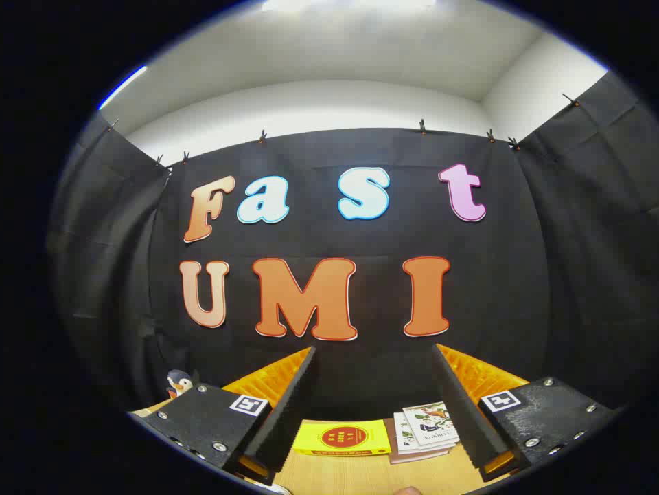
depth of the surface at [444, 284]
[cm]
roughly 66.6 cm

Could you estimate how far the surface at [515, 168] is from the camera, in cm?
roughly 74.0 cm

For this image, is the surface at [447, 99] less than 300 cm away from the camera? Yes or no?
yes

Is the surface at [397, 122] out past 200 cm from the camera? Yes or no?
no

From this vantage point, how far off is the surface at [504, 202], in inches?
roughly 27.9 in

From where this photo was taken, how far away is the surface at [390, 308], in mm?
roughly 674 mm

